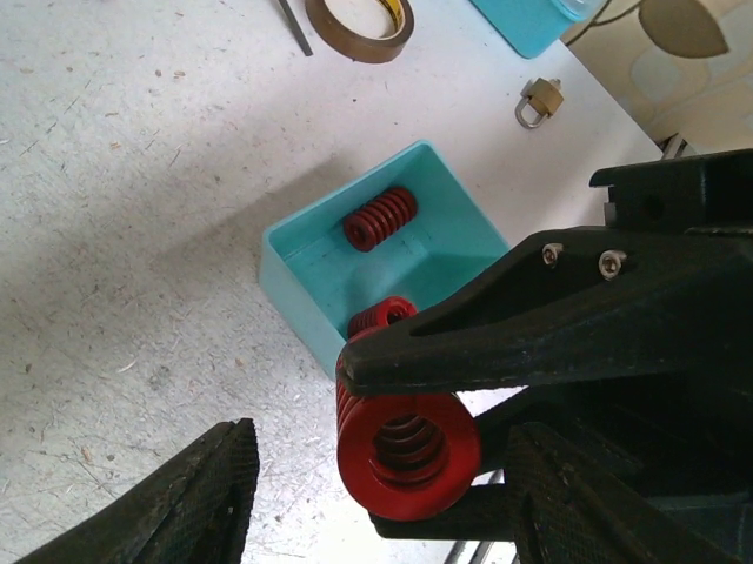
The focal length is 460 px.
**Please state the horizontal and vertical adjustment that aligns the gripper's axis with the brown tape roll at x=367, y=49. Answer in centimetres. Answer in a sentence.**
The sideways and vertical offset from the gripper's axis to the brown tape roll at x=367, y=49 is 2 cm left and 9 cm up.

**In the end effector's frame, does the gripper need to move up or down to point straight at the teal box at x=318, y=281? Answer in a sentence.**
In the gripper's own frame, pointing straight at the teal box at x=318, y=281 requires the gripper to move down.

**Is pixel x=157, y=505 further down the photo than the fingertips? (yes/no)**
Yes.

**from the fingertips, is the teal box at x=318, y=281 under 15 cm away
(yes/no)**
no

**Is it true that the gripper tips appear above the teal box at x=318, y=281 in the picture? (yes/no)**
No.

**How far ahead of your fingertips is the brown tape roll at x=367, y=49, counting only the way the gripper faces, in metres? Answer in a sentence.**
Ignoring sideways offset, the brown tape roll at x=367, y=49 is ahead of the fingertips along the gripper's axis by 0.38 m.

